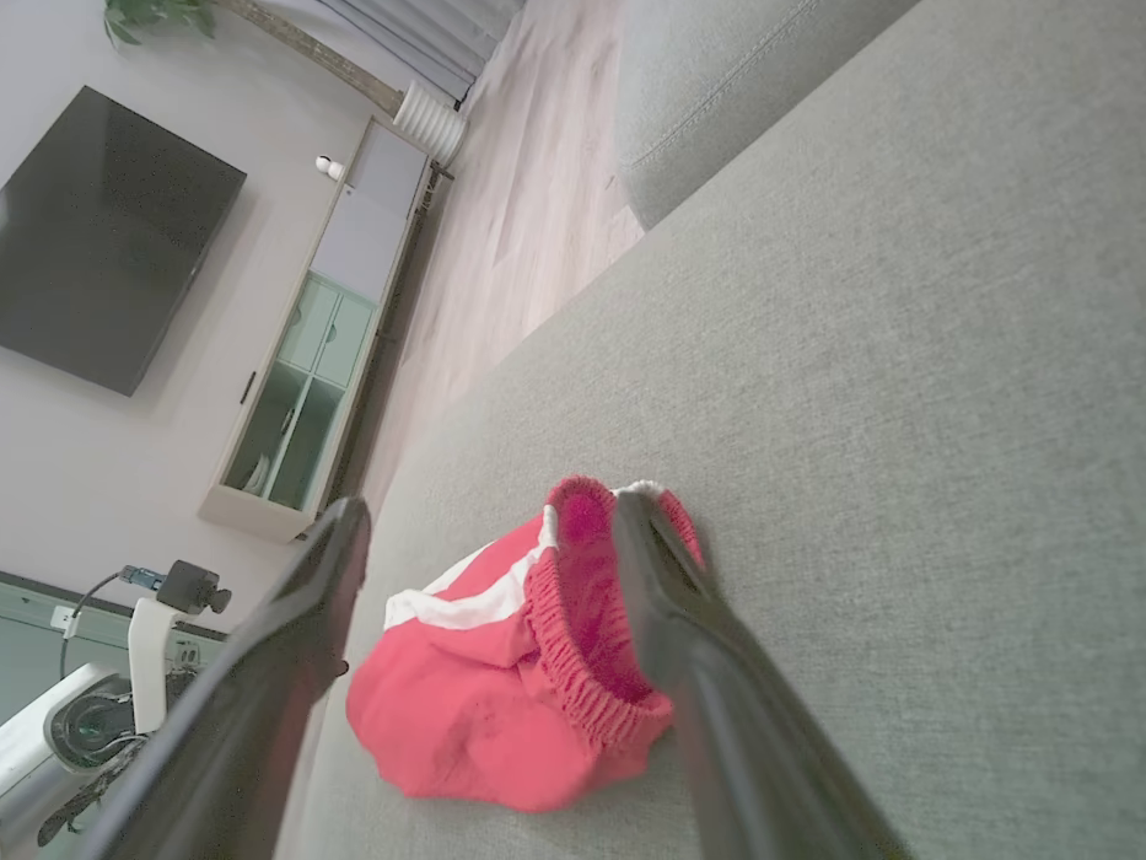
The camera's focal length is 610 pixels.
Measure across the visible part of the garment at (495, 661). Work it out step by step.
Actual size ≈ 14.4 cm
Edges: (467, 557), (536, 811)
Size in the image = √((536 - 467)² + (811 - 557)²) = 263 px
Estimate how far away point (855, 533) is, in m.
0.19
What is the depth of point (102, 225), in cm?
236.4
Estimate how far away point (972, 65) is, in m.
0.22
